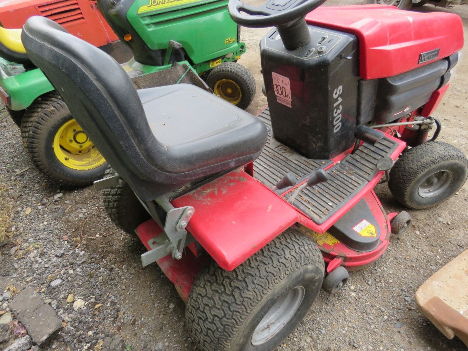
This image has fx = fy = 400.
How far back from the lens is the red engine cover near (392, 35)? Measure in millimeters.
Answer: Roughly 1531 mm from the viewpoint.
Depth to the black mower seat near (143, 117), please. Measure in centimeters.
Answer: Maybe 96.1 cm.
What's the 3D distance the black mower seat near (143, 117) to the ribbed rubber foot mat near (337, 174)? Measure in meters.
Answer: About 0.974 m apart.
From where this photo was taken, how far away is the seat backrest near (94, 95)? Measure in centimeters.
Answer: Somewhere near 88.5 cm.
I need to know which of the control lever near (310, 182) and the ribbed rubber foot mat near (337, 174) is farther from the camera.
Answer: The ribbed rubber foot mat, I'd say.
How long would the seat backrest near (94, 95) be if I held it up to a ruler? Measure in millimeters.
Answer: Around 445 mm, longest side.
